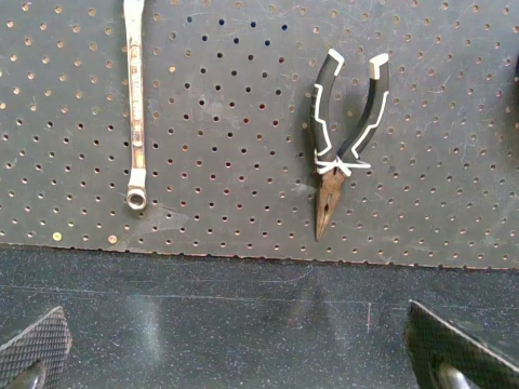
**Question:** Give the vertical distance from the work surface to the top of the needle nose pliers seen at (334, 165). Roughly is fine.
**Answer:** It reaches 18 cm.

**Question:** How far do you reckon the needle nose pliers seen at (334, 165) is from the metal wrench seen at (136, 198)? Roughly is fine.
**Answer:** My estimate is 17 cm.

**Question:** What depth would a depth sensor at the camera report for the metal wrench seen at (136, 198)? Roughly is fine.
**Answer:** About 32 cm.

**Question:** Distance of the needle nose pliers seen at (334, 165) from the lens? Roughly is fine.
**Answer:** About 28 cm from the camera.

